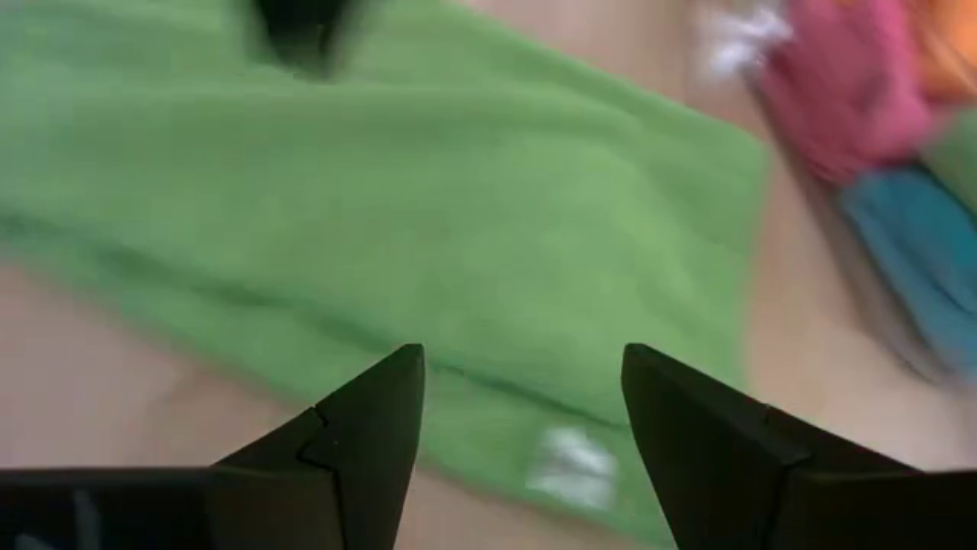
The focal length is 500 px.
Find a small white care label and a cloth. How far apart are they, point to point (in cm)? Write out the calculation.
Small white care label: pixel (574, 471), depth: about 15.6 cm
Cloth: pixel (835, 81), depth: about 25.2 cm
Offset across the image: about 22.1 cm
Depth offset = 25.2 - 15.6 = 9.6 cm
Distance = sqrt(offset across the image^2 + depth offset^2) = sqrt(22.1^2 + 9.6^2) = 24.1 cm
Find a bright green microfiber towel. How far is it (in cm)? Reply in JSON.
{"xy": [473, 203], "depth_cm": 19.6}
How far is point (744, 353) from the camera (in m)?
0.202
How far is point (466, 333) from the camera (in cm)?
16.8
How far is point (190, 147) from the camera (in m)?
0.171
